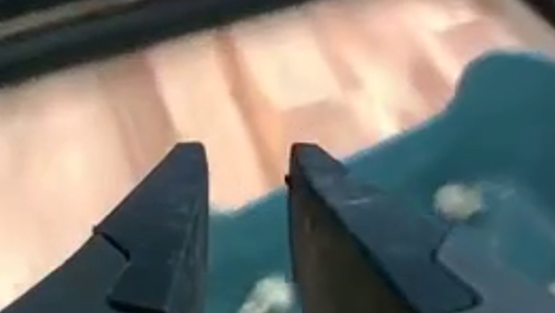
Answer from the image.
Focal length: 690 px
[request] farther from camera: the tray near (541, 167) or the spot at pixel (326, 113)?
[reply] The spot at pixel (326, 113)
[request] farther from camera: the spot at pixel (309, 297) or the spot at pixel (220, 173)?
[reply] The spot at pixel (220, 173)
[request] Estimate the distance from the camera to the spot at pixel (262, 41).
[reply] About 0.345 metres
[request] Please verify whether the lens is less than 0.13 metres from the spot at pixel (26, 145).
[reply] Nope
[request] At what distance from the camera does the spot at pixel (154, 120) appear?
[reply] About 0.312 metres
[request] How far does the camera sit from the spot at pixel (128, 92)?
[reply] About 0.324 metres
